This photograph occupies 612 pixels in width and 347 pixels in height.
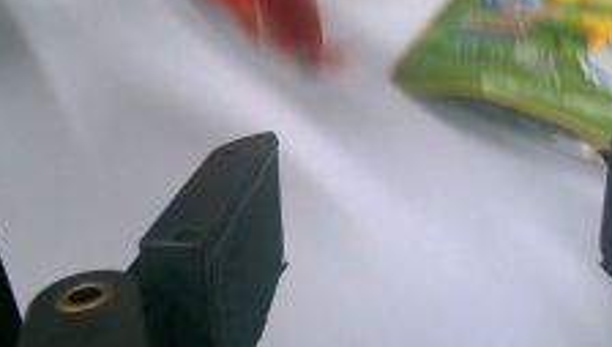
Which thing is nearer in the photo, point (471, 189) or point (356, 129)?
point (471, 189)

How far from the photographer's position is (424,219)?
0.227 m

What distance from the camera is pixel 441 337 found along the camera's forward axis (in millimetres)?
196

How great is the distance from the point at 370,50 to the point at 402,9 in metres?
0.040

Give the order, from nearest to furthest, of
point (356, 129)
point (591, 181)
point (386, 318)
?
point (386, 318), point (591, 181), point (356, 129)

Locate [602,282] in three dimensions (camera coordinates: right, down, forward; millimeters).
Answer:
(104, 39, 199)

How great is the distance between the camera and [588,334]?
7.42 inches

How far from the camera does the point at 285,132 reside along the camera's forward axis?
0.268 metres

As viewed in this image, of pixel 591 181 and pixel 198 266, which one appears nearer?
pixel 198 266

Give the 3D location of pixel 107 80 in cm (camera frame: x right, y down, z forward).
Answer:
(-9.6, -4.6, 30.7)

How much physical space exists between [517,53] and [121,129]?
18.1cm

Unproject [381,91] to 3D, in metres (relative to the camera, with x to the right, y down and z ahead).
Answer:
(0.036, -0.039, 0.277)

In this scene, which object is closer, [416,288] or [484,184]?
[416,288]

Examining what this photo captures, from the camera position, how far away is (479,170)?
0.783 ft

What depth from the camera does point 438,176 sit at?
24.0 centimetres

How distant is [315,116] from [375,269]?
84 millimetres

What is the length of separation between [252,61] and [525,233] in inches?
6.33

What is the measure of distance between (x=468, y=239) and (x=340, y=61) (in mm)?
120

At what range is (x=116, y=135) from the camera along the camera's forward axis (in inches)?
11.04

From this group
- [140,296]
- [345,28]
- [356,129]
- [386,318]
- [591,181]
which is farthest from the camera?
[345,28]

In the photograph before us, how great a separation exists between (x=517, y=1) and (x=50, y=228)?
234 millimetres

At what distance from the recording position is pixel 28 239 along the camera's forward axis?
0.250 meters

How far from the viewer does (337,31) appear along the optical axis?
0.312m
